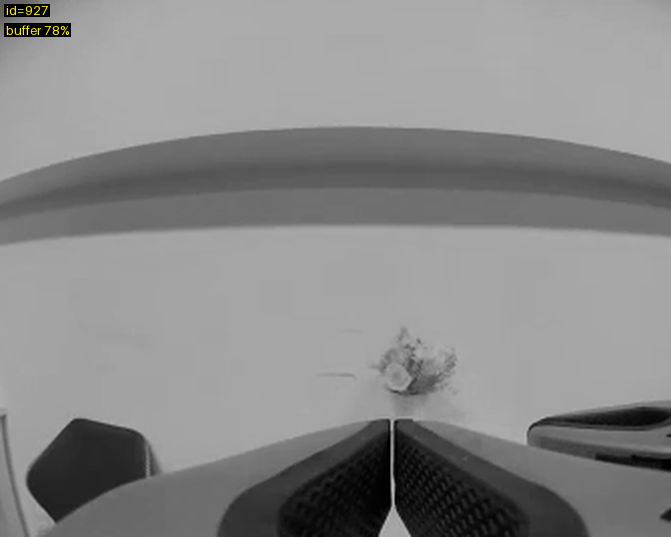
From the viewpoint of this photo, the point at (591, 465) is 0.05 metres away.
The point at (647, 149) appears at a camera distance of 0.49 metres.
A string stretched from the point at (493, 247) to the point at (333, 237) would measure 0.38 metres.
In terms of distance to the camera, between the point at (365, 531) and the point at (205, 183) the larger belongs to the point at (205, 183).
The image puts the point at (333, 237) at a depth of 0.70 metres.
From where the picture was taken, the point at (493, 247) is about 0.66 metres away.
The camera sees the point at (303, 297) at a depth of 0.68 metres.
